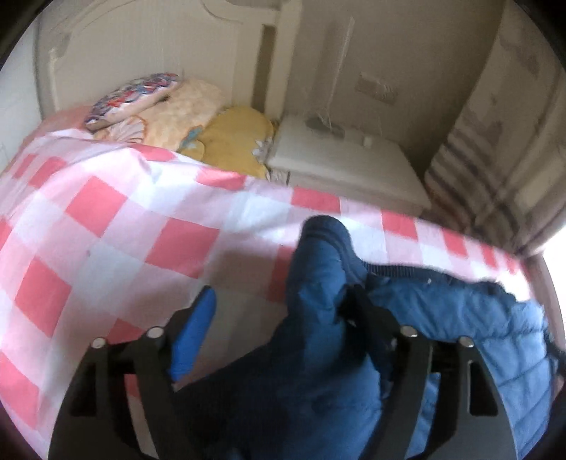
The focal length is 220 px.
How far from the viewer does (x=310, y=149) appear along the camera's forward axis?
60.4cm

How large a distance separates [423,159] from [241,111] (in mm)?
811

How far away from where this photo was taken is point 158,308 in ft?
0.466

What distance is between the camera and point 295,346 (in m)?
0.096

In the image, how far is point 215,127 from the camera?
23.87 inches

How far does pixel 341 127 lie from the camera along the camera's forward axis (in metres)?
0.742

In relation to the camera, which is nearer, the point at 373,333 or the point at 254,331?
the point at 373,333

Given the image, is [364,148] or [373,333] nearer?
[373,333]

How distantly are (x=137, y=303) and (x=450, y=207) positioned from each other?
82.6cm

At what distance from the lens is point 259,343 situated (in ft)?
0.475

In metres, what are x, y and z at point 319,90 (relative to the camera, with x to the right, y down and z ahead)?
(0.141, -0.534, 0.684)

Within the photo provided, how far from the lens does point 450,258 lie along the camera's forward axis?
23.1 cm

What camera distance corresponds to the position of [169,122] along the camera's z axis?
1.587ft

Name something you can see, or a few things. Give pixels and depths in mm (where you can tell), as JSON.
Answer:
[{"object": "blue quilted padded jacket", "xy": [318, 354], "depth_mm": 92}, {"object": "white bedside cabinet", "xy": [347, 156], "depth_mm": 619}, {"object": "striped curtain", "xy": [495, 159]}, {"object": "pink-and-white checked sheet", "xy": [117, 226], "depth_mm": 170}, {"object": "cream carved headboard", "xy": [142, 42]}]

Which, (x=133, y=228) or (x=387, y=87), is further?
(x=387, y=87)

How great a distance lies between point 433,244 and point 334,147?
1.604 feet

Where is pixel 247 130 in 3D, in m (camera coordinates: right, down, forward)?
(-0.108, -0.314, 0.617)

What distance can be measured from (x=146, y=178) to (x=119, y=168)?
0.038 meters
